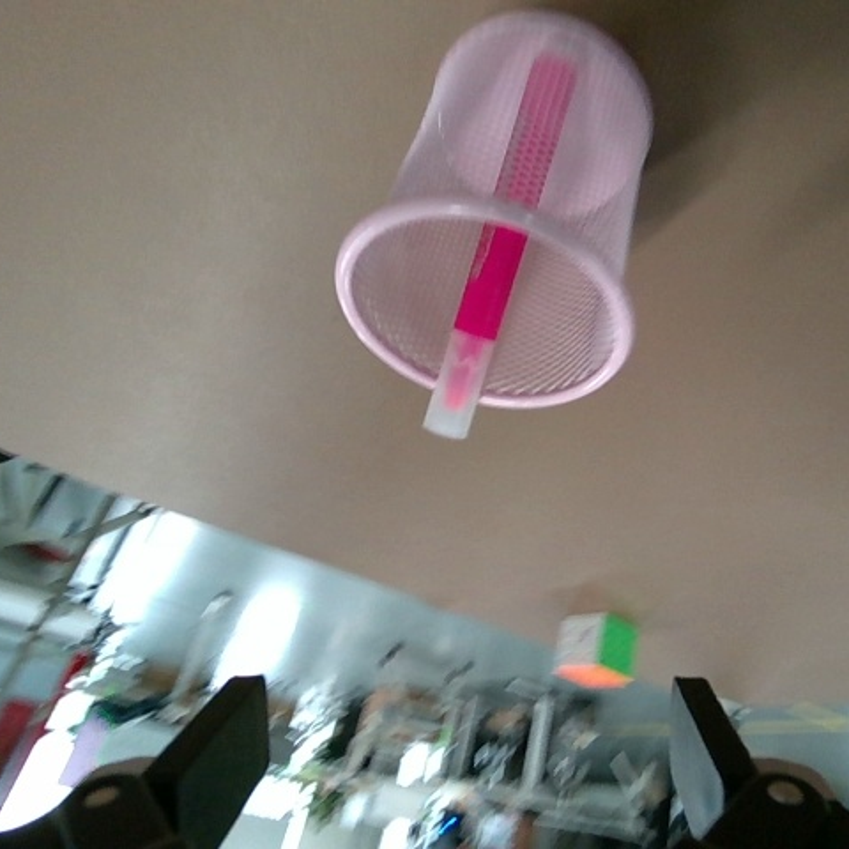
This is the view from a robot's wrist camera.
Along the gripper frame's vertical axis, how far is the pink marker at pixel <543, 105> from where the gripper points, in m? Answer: 0.151 meters up
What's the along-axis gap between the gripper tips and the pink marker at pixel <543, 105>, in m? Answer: around 0.041 meters
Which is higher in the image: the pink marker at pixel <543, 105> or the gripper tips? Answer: the pink marker at pixel <543, 105>
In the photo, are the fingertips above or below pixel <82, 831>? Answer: above
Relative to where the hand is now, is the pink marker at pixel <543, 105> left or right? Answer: right
